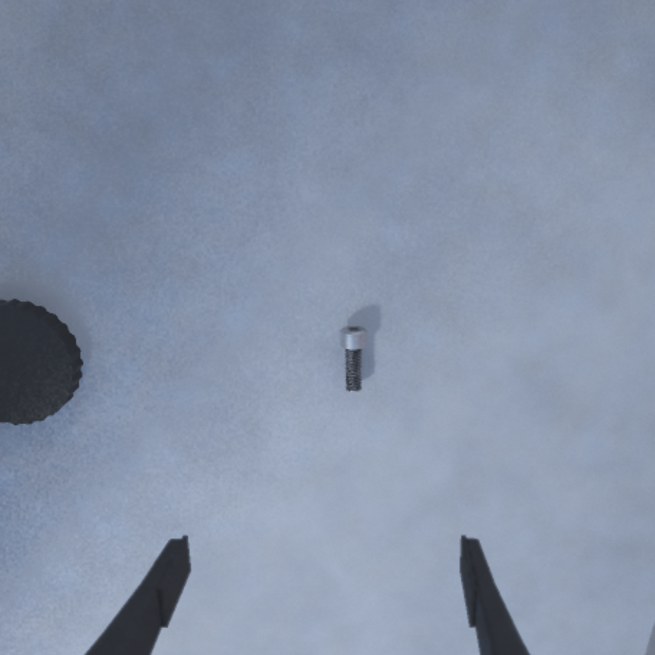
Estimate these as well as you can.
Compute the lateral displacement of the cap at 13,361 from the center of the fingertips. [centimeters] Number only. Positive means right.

-15.9

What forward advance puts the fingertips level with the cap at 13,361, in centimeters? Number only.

20.6

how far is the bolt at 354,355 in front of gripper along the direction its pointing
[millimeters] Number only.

208

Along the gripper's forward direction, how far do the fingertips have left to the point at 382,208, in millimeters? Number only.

218

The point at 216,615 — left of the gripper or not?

yes

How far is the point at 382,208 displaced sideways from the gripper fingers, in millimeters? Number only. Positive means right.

11

